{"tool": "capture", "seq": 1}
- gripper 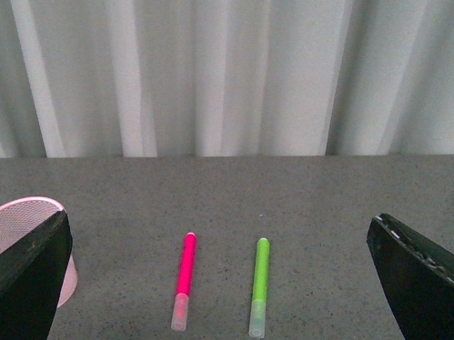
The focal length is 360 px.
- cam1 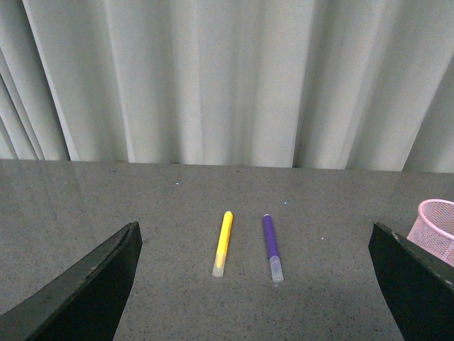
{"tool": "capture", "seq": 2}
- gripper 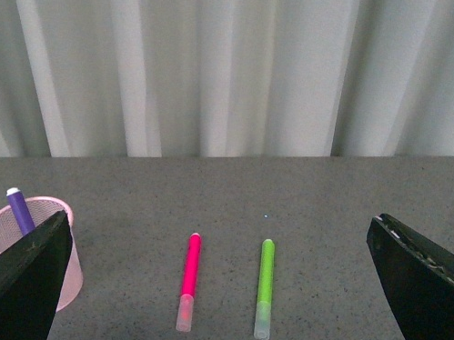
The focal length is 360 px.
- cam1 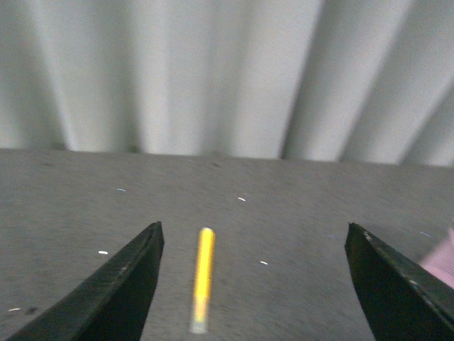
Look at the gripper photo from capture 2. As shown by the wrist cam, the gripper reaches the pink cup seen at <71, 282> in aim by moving down.
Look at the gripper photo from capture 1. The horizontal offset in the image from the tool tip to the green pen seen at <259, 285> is 3.1 inches to the right.
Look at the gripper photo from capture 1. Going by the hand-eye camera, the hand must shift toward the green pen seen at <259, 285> down.
